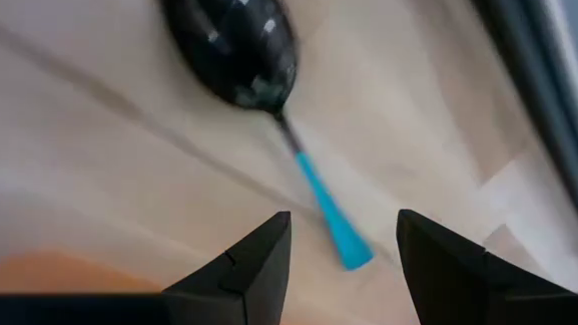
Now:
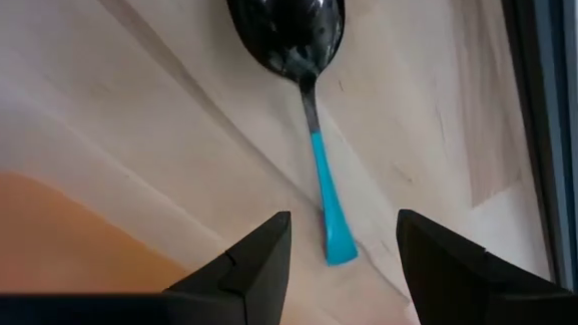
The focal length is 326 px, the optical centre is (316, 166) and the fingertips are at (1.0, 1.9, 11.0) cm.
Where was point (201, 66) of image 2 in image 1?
[172, 116]
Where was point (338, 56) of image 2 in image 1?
[301, 74]
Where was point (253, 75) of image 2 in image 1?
[224, 113]
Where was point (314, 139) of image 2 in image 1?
[301, 159]
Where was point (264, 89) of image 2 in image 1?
[238, 123]
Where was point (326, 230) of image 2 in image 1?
[334, 238]
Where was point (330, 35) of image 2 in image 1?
[287, 58]
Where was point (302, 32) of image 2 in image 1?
[261, 61]
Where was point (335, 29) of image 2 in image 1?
[290, 51]
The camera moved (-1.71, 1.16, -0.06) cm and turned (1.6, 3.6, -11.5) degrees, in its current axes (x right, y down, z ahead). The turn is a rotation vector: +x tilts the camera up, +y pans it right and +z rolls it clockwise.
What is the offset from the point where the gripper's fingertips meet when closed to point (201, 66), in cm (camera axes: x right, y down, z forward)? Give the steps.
Same point in image 1: (172, 116)
Lens distortion: small
With the camera's turn undone = (172, 116) rotated by (-1.6, -3.6, 11.5) degrees = (160, 93)
Disparity in x = 160 - 201 = -41 px
Pixels from centre = 160 - 316 = -156 px
Depth = (focal length * move right - pixels from centre * move ahead) / disparity = (326 * (-1.71) - (-156) * (-0.06)) / (-41) = (-557.46 - 9.36) / (-41) = -566.82 / (-41) = 13.8 cm
Right of the camera = (x - centre x) * depth / focal length = (201 - 316) * 13.8 / 326 = -4.9 cm
Down from the camera = (y - centre y) * depth / focal length = (66 - 166) * 13.8 / 326 = -4.2 cm
Offset = (right, down, depth) - fingertips = (-4.9, -4.2, 13.8) - (1.0, 1.9, 11.0) = (-5.9, -6.1, 2.8) cm
Between the fingers? no
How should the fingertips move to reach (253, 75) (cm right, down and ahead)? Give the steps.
Same point in image 1: (224, 113)
Lens distortion: small
With the camera's turn undone = (224, 113) rotated by (-1.6, -3.6, 11.5) degrees = (214, 102)
Disparity in x = 214 - 253 = -39 px
Pixels from centre = 214 - 316 = -102 px
Depth = (focal length * move right - pixels from centre * move ahead) / disparity = (326 * (-1.71) - (-102) * (-0.06)) / (-39) = (-557.46 - 6.12) / (-39) = -563.58 / (-39) = 14.5 cm
Right of the camera = (x - centre x) * depth / focal length = (253 - 316) * 14.5 / 326 = -2.8 cm
Down from the camera = (y - centre y) * depth / focal length = (75 - 166) * 14.5 / 326 = -4.0 cm
Offset = (right, down, depth) - fingertips = (-2.8, -4.0, 14.5) - (1.0, 1.9, 11.0) = (-3.8, -5.9, 3.5) cm
Between the fingers? no
